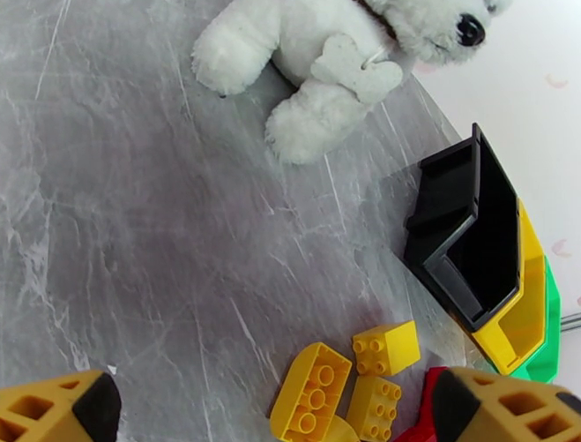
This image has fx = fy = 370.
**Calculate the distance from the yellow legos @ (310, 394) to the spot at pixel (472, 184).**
0.221 metres.

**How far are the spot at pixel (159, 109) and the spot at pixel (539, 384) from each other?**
0.230 metres.

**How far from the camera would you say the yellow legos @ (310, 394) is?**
0.198 metres.

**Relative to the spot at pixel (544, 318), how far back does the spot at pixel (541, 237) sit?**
0.224 metres.

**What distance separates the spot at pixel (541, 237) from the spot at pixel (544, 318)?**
0.295 metres.

